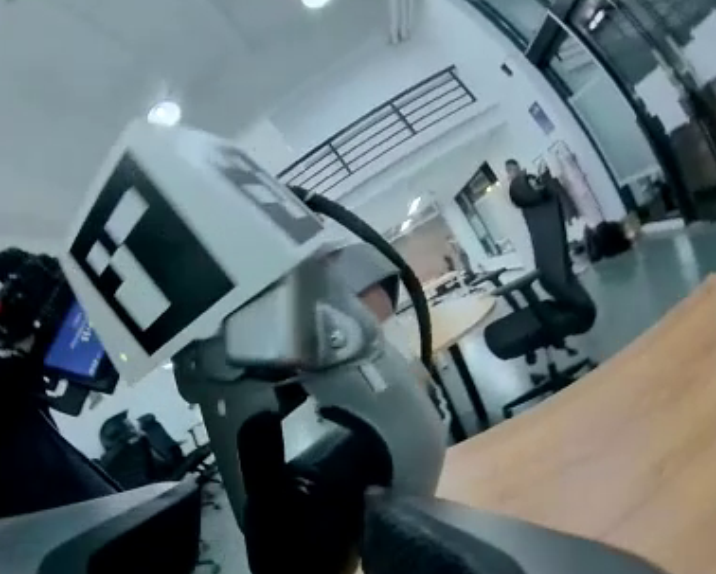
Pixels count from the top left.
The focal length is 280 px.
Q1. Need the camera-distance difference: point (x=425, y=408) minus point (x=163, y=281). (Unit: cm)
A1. 3 cm

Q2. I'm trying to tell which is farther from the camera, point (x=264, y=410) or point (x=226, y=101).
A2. point (x=226, y=101)

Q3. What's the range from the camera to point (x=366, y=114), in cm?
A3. 410 cm

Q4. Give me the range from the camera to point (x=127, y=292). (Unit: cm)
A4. 9 cm

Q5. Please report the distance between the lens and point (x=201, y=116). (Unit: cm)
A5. 347 cm

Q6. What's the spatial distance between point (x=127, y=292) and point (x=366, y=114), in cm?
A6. 473 cm

